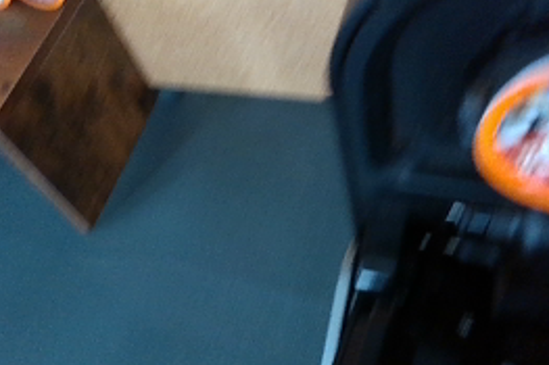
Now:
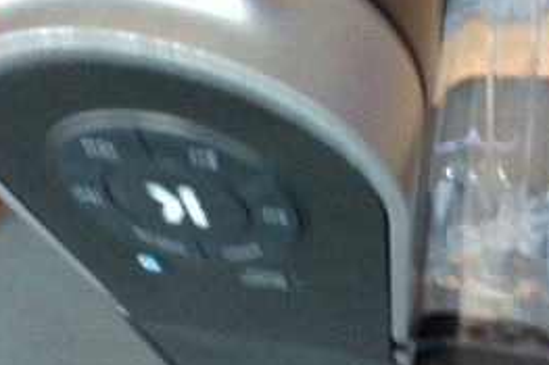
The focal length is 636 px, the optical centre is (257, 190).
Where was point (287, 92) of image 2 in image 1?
out of view
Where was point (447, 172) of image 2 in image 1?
out of view
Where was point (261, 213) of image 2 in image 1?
out of view
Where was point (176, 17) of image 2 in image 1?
out of view
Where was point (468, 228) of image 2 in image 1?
out of view
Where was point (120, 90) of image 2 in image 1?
out of view
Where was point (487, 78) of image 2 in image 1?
out of view
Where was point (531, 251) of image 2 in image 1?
out of view
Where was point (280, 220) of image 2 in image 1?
out of view
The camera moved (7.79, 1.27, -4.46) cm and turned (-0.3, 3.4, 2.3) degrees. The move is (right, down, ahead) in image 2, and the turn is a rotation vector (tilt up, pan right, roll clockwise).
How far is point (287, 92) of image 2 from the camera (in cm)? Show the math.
In image 1: out of view, so can't triangulate
Depth: about 12.2 cm
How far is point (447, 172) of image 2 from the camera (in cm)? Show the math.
In image 1: out of view, so can't triangulate
Depth: about 30.7 cm
